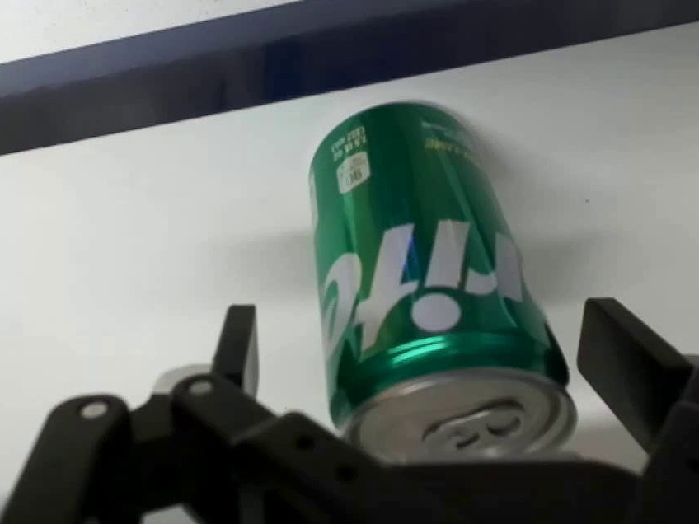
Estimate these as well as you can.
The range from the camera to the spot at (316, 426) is 97 mm.
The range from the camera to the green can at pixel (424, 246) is 155 mm.
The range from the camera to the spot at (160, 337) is 257 mm.
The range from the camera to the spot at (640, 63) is 199 mm.
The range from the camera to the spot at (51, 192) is 204 mm.
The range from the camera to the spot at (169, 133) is 194 mm.
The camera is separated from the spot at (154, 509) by 116 mm.
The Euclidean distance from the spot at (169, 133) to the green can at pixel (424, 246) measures 95 mm.
